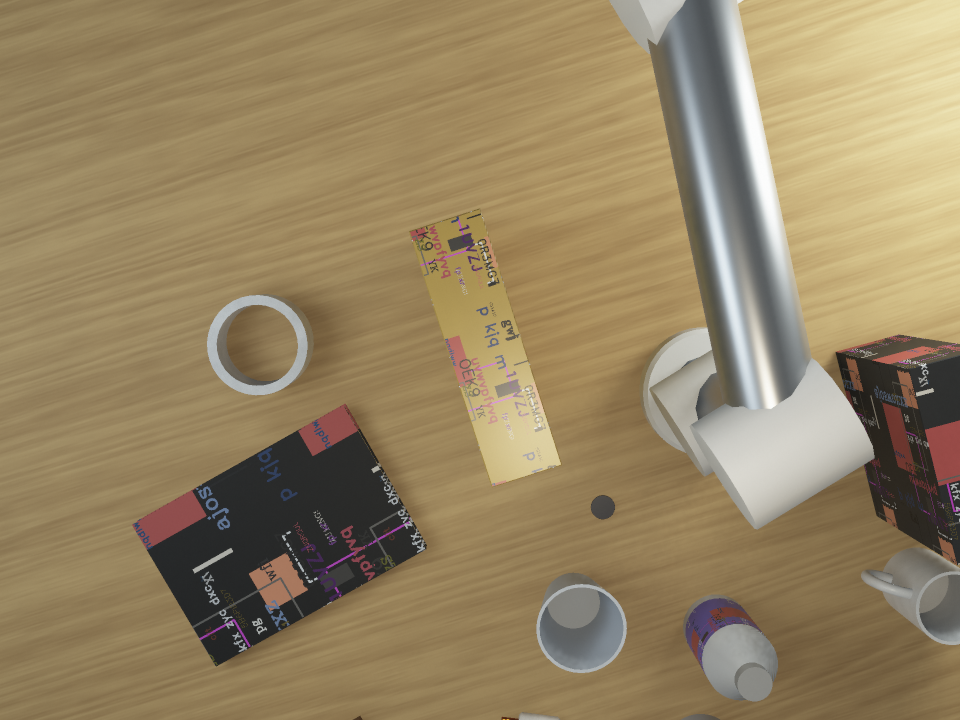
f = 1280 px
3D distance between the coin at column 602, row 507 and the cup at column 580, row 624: 12cm
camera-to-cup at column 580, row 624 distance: 126cm
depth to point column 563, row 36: 122cm
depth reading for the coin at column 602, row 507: 125cm
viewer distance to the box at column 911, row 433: 108cm
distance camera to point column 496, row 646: 127cm
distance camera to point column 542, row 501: 126cm
